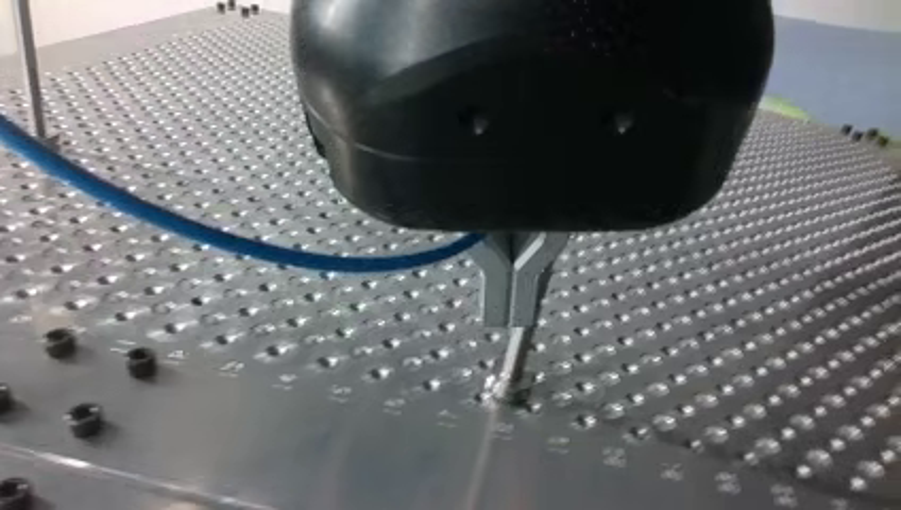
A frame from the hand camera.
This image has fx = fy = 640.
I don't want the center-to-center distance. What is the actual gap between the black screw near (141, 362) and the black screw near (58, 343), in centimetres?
2 cm.

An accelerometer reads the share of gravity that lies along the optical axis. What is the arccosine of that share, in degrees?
62°.

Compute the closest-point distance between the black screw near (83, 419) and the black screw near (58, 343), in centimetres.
3 cm.

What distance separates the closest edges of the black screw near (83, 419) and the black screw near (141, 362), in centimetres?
2 cm.

